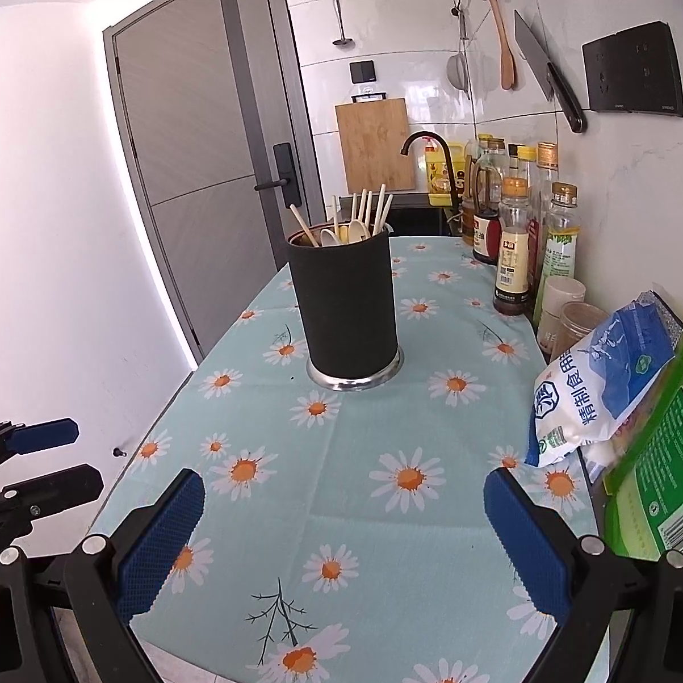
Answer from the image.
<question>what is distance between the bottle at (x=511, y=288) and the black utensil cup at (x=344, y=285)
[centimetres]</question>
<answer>27.0</answer>
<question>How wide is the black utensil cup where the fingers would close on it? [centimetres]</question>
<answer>9.9</answer>
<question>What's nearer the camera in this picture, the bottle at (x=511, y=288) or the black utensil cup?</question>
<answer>black utensil cup</answer>
